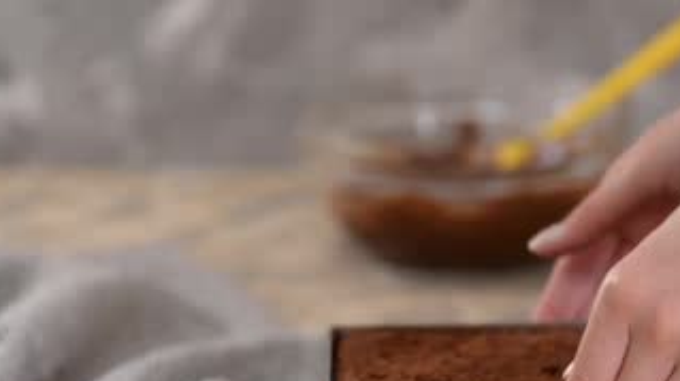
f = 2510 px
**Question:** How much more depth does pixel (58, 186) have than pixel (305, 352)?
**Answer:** 0.34 m

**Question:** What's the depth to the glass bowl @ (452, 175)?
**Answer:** 1.37 m

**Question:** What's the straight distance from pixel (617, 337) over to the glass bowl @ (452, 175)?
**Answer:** 0.46 m

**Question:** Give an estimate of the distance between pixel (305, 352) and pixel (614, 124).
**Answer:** 0.29 m

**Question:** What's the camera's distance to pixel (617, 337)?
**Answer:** 0.92 m

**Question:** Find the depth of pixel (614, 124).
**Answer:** 1.44 m

